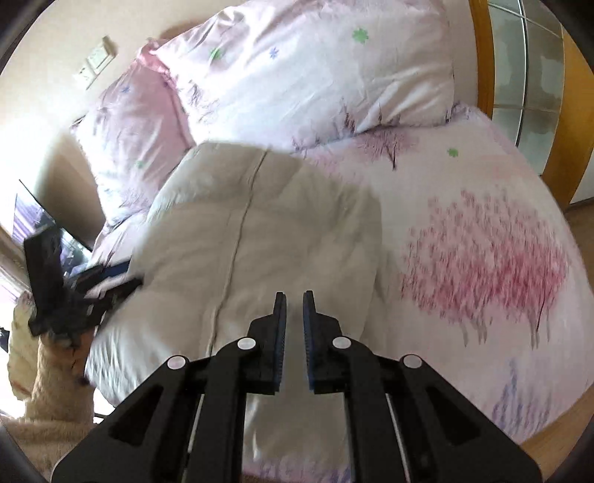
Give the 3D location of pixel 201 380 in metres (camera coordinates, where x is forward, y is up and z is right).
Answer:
(0.061, -0.046, -0.032)

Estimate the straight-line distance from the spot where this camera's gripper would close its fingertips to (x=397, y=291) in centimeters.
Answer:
12.5

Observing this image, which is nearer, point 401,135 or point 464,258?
point 464,258

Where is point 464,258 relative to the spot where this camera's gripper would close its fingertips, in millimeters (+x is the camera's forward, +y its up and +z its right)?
(60, 20, 171)

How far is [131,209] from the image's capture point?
0.594 m

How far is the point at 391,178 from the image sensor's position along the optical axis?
28.8 cm

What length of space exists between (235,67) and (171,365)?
484mm

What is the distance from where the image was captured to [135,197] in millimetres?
555

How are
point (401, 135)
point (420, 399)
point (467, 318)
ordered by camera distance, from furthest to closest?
point (401, 135) > point (467, 318) > point (420, 399)

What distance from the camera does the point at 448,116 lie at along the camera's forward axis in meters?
0.303

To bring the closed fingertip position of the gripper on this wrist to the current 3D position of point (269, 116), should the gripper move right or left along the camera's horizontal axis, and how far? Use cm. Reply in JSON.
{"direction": "left", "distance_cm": 5.4}

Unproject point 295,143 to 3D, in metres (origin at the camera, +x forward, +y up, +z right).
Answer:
(0.393, 0.181, -0.002)

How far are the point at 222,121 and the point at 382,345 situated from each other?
0.495 metres

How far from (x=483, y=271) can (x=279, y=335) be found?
21.4 centimetres

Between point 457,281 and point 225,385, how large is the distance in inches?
8.55

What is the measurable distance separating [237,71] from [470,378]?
0.568m

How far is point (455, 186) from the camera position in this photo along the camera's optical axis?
0.778ft

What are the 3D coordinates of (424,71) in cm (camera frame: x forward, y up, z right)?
(24.8, 27.4, 20.5)

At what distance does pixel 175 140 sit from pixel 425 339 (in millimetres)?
653

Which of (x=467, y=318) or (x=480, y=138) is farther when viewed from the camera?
(x=480, y=138)

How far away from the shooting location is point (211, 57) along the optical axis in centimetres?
32.7

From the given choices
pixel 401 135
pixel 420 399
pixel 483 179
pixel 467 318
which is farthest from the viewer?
pixel 401 135

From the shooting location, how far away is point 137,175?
1.695 feet

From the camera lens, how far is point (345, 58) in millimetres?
272

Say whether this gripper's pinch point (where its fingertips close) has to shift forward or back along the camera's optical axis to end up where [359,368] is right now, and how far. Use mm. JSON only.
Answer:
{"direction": "back", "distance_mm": 67}

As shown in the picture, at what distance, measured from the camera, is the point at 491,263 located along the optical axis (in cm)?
17.3

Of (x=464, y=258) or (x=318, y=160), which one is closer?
(x=464, y=258)
